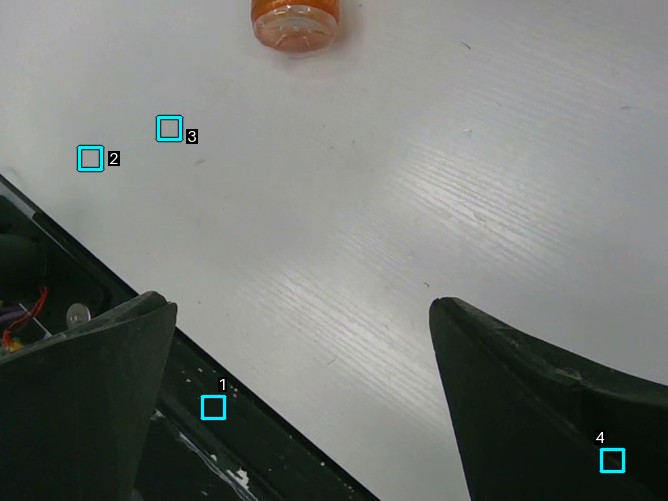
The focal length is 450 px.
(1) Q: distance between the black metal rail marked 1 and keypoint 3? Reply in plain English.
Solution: It comes to 24.6 centimetres.
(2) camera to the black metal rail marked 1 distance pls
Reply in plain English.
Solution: That's 36.1 centimetres.
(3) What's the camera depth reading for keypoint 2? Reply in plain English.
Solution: Estimated at 42.5 centimetres.
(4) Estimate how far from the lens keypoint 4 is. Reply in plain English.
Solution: 6.4 centimetres.
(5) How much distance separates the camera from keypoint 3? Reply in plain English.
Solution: The depth is 39.7 centimetres.
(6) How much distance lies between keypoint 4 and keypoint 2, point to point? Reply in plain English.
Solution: Close to 47.0 centimetres.
